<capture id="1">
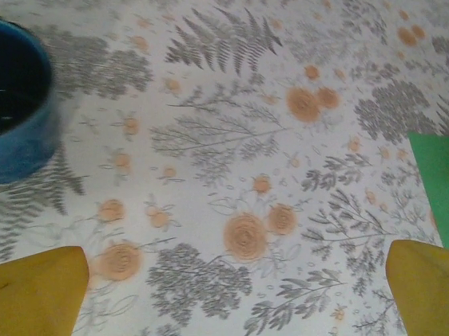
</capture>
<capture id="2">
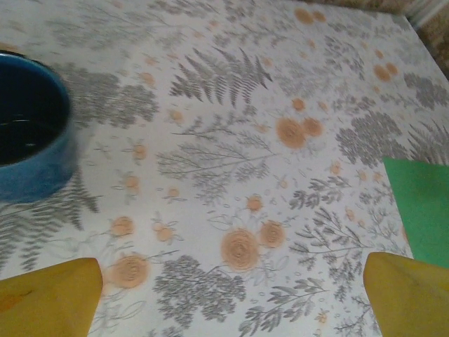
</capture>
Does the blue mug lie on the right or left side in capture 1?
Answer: Left.
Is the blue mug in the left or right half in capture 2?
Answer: Left.
